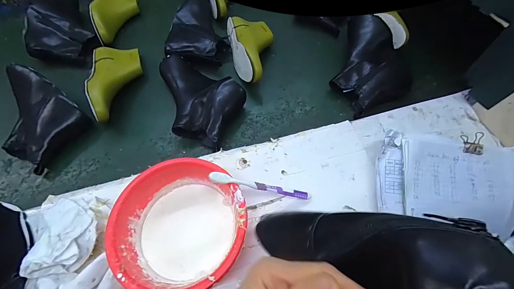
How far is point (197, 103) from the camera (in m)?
0.521
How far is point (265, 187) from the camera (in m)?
0.388
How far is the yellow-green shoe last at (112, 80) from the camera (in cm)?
56.5
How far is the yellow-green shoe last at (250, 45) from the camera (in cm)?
61.0
